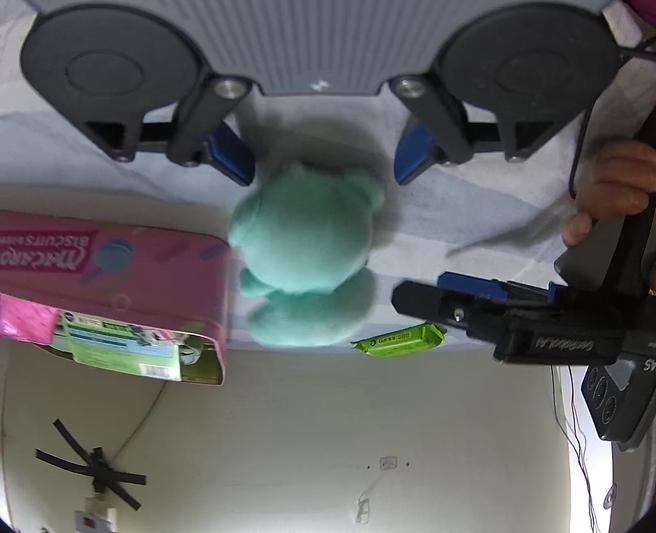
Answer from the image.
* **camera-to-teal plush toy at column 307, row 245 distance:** 118mm.
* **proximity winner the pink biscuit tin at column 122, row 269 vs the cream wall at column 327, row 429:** The pink biscuit tin.
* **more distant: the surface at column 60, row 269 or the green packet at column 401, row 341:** The green packet at column 401, row 341.
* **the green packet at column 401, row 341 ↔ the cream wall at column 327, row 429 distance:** 204mm.
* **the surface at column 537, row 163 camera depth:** 149mm.
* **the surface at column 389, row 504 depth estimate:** 392mm.
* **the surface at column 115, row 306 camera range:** 146mm.
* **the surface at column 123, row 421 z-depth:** 354mm.
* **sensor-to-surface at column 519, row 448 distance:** 501mm.
